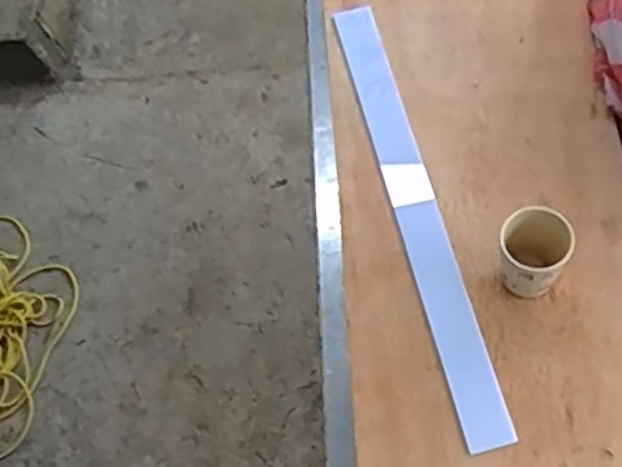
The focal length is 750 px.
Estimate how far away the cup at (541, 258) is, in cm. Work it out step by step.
Endpoints: (534, 205), (534, 298)
Actual span: about 9.8 cm
Span in the image = 298 - 205 = 93 px
Distance = focal length * actual span / span in the image = 750 * 9.8 / 93 = 79.0 cm
